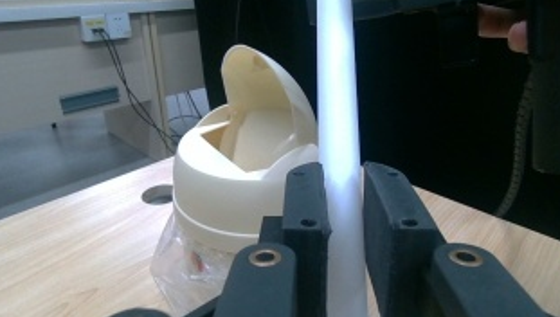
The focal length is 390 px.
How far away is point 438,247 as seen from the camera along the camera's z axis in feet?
0.232

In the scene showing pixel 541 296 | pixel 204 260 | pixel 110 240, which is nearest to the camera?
pixel 204 260

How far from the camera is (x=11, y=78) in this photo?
1.297 metres

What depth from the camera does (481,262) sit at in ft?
0.212

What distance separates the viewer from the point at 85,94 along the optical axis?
4.827ft

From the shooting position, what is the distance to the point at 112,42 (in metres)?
1.464

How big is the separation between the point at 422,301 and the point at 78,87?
158.7 cm

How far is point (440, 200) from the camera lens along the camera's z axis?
50.5cm

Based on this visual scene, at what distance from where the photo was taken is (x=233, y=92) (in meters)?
0.294

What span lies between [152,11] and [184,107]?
1.543 ft

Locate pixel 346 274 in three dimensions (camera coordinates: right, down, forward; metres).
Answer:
(0.016, 0.028, 0.092)

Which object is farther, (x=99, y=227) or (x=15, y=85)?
(x=15, y=85)

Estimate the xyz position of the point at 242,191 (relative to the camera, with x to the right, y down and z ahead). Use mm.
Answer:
(-21, 20, 227)

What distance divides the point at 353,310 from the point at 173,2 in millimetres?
1666

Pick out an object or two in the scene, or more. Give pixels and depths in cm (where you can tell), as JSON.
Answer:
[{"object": "domed swing lid", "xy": [269, 107], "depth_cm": 28.8}, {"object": "tube", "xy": [339, 130], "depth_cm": 9.8}, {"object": "clear plastic liner", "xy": [182, 271]}]

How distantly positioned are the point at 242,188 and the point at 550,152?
6.78 inches

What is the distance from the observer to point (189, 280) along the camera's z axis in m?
0.263

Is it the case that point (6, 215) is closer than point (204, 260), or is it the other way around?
point (204, 260)
